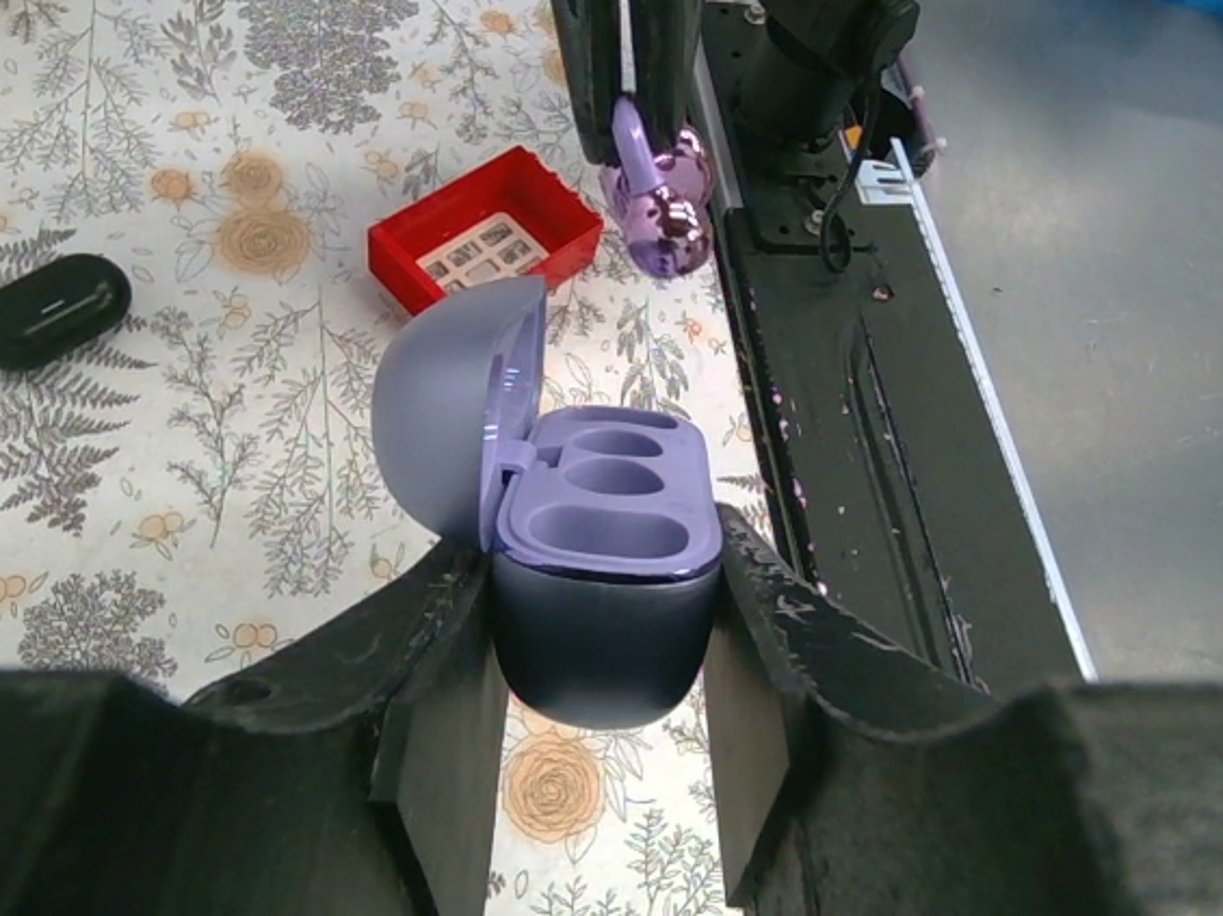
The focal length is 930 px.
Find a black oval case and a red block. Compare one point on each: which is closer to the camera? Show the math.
Black oval case: at (50, 312), depth ~ 39.2 cm
Red block: at (483, 245), depth ~ 48.3 cm
Depths: 39.2 < 48.3
Closer to the camera: black oval case
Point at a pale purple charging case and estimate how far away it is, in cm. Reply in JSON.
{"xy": [607, 512], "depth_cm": 11.1}
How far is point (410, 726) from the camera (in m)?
0.072
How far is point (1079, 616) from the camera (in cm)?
44.7
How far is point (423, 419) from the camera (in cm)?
10.5
